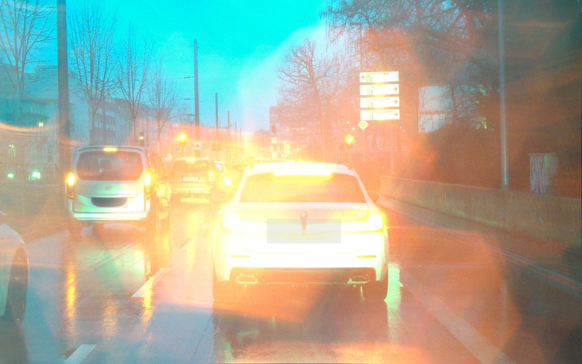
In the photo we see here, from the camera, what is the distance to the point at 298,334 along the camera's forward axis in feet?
33.1

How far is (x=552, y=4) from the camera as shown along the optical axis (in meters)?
19.2

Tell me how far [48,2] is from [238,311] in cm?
1646

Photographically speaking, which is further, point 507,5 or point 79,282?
point 507,5

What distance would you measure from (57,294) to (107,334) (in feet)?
4.01

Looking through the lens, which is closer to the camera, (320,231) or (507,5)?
(320,231)

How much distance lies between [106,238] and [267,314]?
10722mm

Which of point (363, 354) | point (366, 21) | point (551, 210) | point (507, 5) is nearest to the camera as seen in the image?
point (363, 354)

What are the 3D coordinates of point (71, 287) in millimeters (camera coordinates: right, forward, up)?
(-4242, 20266, -2108)

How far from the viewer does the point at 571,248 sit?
1598 cm

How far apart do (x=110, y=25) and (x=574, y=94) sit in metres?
20.6

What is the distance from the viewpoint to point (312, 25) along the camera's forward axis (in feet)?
153

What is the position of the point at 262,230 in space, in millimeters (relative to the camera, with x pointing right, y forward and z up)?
(-252, 10065, -504)

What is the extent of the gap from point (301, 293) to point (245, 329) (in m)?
0.78

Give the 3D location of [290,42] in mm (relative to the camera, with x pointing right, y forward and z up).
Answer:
(55, 46681, 6068)

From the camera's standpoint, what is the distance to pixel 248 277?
32.7ft

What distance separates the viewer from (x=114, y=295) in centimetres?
2023

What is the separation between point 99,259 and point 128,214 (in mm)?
1031

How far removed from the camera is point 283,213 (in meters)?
10.0

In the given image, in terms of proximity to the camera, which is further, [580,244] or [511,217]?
[511,217]

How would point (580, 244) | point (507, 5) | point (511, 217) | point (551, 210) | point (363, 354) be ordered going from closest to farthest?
point (363, 354) → point (580, 244) → point (551, 210) → point (511, 217) → point (507, 5)

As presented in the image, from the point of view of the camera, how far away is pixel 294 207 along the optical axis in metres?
10.00

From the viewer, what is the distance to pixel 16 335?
870 cm
